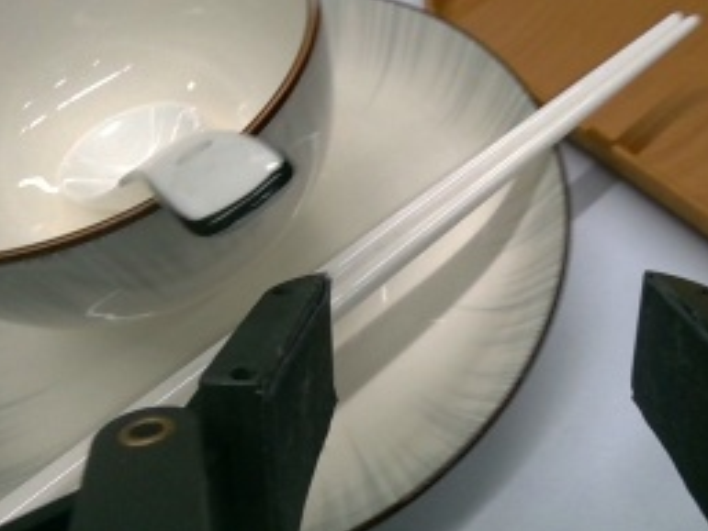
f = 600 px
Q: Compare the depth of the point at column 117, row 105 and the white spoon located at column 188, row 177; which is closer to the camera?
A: The white spoon located at column 188, row 177.
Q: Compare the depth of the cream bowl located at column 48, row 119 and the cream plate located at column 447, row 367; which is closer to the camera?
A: The cream plate.
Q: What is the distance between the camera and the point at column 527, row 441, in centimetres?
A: 15 cm.
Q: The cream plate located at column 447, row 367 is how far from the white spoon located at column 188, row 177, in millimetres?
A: 84 mm.
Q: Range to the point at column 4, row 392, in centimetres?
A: 17 cm.
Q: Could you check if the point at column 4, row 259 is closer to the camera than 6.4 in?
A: Yep.
